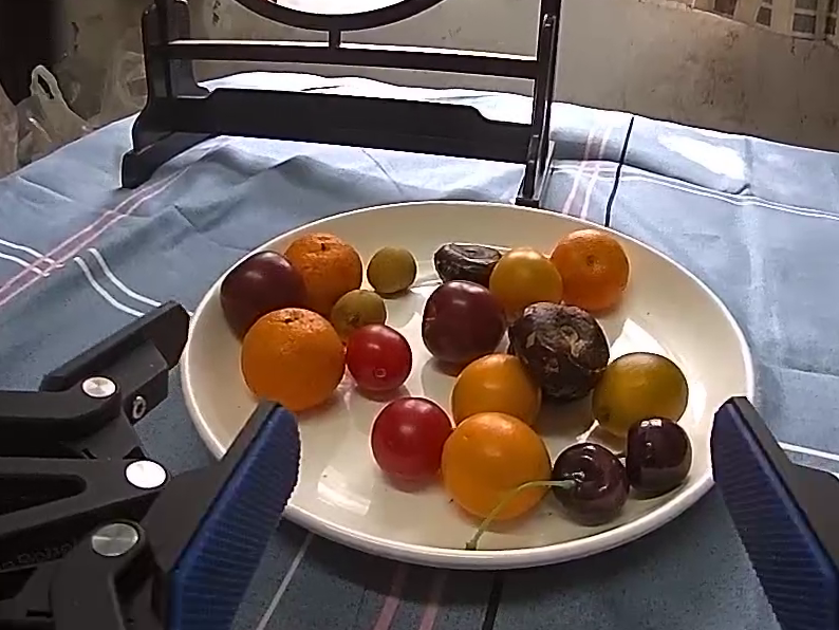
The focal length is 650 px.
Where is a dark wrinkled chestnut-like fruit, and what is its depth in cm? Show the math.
Location: (558, 339)
Edge pixels: (530, 304), (592, 388)
Span in the image = √((592 − 530)² + (388 − 304)²) = 104 px
Physical span ≈ 4.1 cm
Distance from the camera = focal length × physical span ÷ span in the image = 650 × 4.1 ÷ 104 = 25.6 cm
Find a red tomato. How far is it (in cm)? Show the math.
Location: (411, 430)
Edge pixels: (372, 427), (443, 448)
Span in the image = √((443 − 372)² + (448 − 427)²) = 74 px
Physical span ≈ 2.7 cm
Distance from the camera = focal length × physical span ÷ span in the image = 650 × 2.7 ÷ 74 = 23.7 cm
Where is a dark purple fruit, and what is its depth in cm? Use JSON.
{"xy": [658, 449], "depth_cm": 22.6}
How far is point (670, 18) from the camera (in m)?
1.085
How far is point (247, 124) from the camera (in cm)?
52.6
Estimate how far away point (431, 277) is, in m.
0.371
